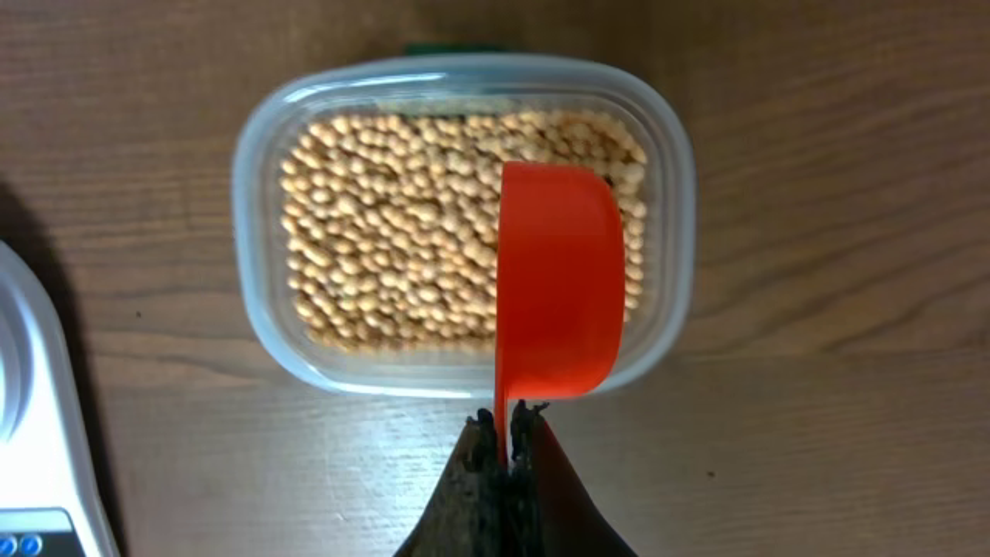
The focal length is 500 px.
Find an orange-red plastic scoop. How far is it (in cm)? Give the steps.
Position in the image: (562, 256)
Endpoints: (496, 312), (622, 314)
Size in pixels = √((622 − 496)² + (314 − 312)²) = 126 px
Real size ≈ 2.5 cm
Depth = focal length × real size / size in pixels = 500 × 2.5 / 126 = 9.9 cm
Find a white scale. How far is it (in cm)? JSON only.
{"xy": [53, 519], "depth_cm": 26.2}
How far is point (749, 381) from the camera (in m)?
0.256
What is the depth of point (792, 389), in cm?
25.6
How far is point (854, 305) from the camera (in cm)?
24.7
